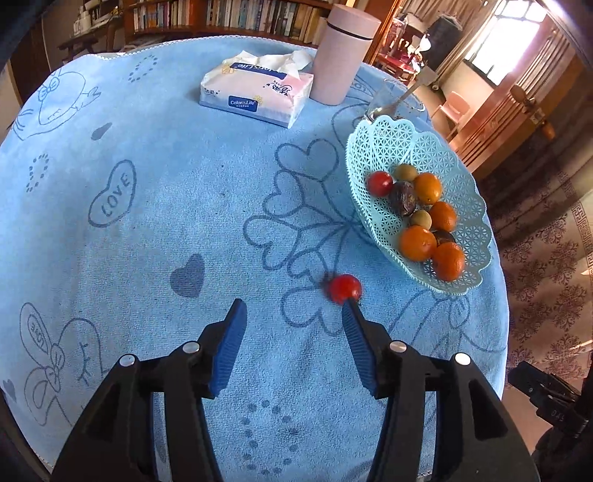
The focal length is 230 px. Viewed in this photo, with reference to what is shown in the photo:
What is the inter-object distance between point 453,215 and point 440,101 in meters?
3.91

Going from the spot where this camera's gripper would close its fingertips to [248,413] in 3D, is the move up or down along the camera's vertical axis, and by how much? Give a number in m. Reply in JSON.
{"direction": "down", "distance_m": 0.098}

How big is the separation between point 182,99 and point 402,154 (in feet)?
1.00

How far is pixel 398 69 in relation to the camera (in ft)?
5.54

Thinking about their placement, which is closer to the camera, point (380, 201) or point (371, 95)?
point (380, 201)

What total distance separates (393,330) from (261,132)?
0.832 ft

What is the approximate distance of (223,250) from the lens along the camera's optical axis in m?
0.19

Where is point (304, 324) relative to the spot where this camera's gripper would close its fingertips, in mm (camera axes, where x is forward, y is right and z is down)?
(50, 9, 31)

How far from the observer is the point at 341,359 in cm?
17.6

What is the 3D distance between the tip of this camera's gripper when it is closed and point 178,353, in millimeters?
75

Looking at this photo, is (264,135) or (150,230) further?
(264,135)

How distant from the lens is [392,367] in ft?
0.23

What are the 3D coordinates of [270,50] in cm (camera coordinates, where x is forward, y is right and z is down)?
(29.8, -4.2, -34.9)

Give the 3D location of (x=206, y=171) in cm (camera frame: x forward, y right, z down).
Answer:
(20.9, -8.8, -7.4)

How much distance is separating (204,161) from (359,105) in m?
0.26

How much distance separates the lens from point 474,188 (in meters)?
0.23

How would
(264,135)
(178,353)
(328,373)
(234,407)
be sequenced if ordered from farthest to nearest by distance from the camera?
(264,135)
(328,373)
(234,407)
(178,353)

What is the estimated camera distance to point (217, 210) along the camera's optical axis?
0.20m

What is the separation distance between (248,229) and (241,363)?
4.49 inches

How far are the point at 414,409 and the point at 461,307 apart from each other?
0.774 feet

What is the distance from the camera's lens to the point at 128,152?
19.5 cm

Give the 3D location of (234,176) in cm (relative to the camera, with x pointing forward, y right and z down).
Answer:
(21.4, -5.9, -6.8)

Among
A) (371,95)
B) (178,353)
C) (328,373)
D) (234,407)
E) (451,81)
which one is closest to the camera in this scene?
(178,353)

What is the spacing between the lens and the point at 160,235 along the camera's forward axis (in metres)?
0.18

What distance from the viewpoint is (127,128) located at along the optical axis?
0.670ft

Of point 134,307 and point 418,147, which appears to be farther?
point 418,147

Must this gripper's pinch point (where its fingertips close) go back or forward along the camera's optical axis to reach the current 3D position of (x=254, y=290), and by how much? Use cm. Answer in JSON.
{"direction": "forward", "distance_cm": 5.2}
